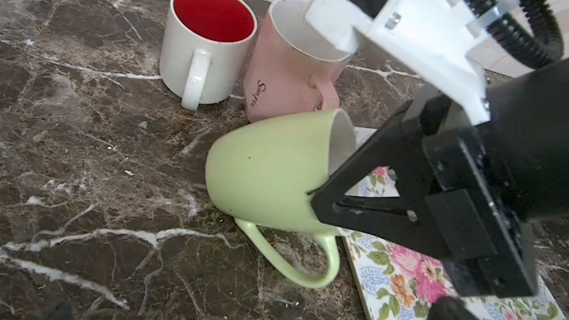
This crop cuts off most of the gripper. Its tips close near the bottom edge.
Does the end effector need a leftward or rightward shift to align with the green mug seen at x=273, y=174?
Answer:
right
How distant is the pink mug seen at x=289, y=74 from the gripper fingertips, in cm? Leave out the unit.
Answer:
21.7
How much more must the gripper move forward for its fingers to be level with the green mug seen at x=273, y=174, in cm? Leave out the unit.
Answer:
13.4
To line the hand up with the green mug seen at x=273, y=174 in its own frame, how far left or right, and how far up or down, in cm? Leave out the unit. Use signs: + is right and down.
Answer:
[1.7, 5.3]
